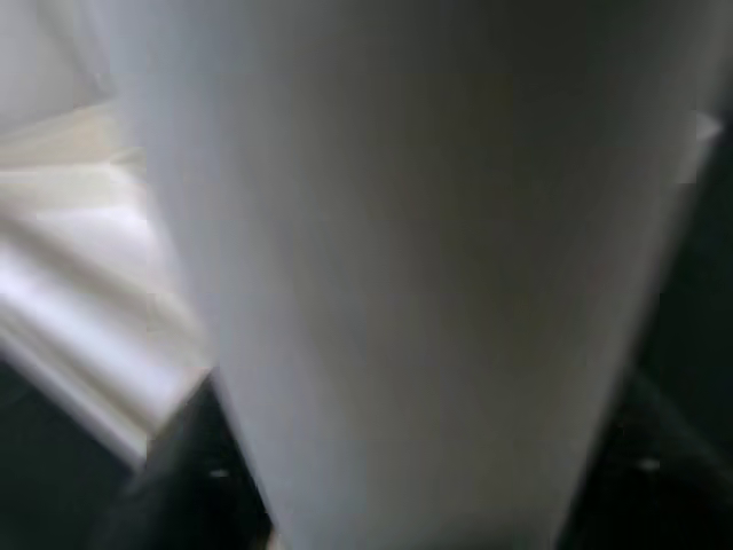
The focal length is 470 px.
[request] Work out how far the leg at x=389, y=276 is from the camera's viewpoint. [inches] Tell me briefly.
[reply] About 1.9 inches from the camera.
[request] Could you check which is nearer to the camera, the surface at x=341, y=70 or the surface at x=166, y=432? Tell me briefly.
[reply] Going with the surface at x=341, y=70.
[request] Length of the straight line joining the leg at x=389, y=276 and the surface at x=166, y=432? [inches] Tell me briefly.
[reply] 1.6 inches
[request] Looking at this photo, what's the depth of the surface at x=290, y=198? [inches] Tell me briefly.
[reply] Depth: 1.9 inches.
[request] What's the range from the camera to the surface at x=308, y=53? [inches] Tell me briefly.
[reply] Somewhere near 1.6 inches.
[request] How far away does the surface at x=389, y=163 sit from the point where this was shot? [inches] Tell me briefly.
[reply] 1.7 inches.
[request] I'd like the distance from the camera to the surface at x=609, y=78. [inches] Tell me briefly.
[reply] Close to 1.6 inches.
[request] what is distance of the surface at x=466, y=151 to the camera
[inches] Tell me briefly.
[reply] The surface at x=466, y=151 sits about 1.7 inches away.
